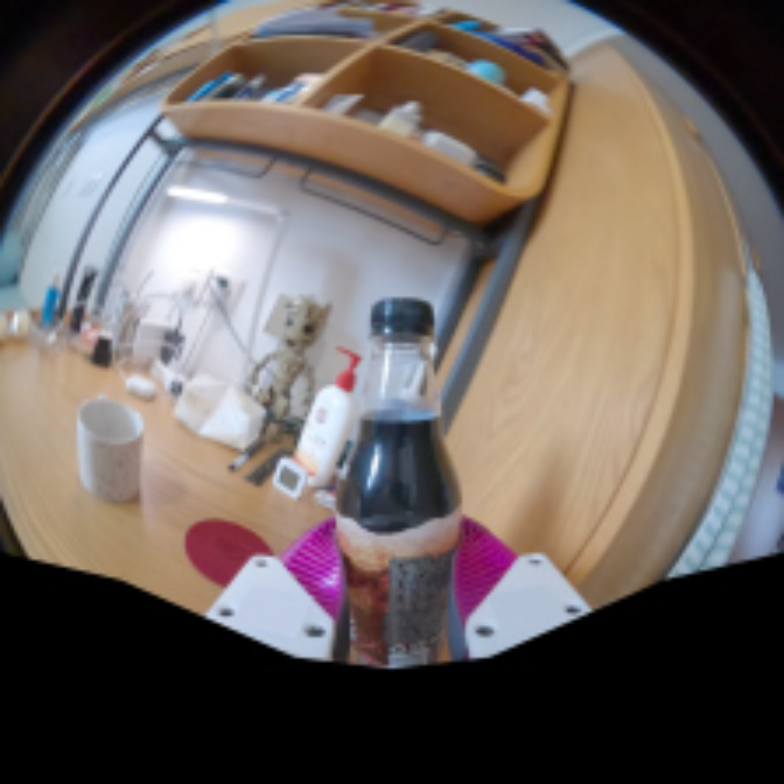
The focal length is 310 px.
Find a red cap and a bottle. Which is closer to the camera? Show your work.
Red cap: at (348, 379), depth ≈ 42.2 cm
Bottle: at (397, 516), depth ≈ 9.6 cm
Depths: 9.6 < 42.2
Closer to the camera: bottle
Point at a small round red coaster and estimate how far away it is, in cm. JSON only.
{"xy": [218, 551], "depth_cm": 21.3}
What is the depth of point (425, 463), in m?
0.102
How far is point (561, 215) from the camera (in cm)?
36.2
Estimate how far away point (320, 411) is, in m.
0.419
